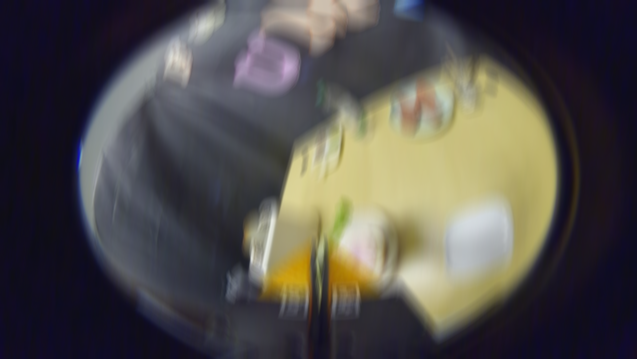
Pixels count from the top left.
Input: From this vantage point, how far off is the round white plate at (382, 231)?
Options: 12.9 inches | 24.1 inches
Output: 12.9 inches
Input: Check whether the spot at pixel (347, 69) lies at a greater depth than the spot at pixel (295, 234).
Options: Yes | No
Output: Yes
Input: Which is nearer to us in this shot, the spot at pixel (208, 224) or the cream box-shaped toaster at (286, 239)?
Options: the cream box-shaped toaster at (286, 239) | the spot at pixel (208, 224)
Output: the cream box-shaped toaster at (286, 239)
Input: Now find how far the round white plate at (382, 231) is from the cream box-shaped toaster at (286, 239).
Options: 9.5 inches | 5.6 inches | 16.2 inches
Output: 9.5 inches
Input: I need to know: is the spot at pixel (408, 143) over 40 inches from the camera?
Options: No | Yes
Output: No
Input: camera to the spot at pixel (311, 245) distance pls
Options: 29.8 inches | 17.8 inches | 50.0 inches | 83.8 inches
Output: 17.8 inches
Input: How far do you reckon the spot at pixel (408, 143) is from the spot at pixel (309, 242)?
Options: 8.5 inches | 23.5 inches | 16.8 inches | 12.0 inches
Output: 16.8 inches
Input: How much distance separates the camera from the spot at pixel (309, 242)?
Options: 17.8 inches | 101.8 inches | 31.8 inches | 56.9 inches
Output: 17.8 inches
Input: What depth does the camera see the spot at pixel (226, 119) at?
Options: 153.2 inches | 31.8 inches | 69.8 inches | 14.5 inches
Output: 31.8 inches
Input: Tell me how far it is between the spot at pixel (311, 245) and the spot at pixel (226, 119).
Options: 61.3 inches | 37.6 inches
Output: 37.6 inches
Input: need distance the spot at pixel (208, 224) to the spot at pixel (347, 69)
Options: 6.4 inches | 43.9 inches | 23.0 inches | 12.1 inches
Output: 43.9 inches
